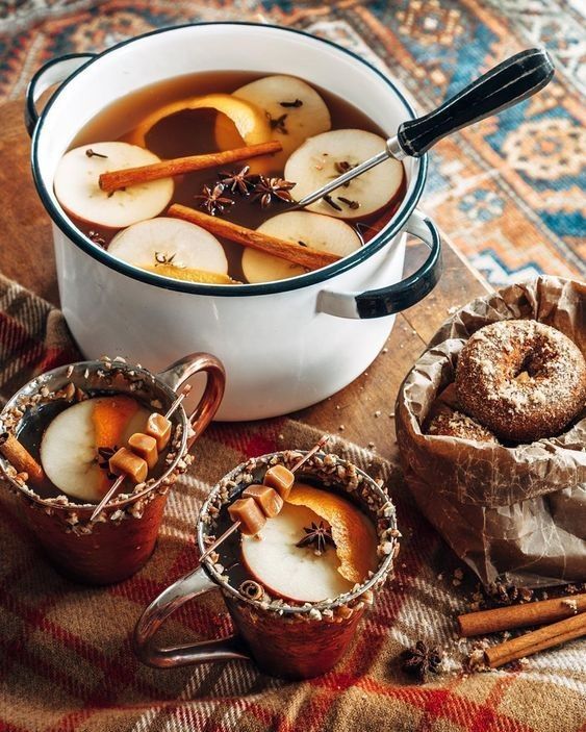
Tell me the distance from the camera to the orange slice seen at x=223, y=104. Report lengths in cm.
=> 88.6 centimeters.
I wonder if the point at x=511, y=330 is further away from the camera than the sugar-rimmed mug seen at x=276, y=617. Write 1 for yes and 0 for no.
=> 1
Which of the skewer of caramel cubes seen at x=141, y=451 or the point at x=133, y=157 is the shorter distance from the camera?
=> The skewer of caramel cubes seen at x=141, y=451.
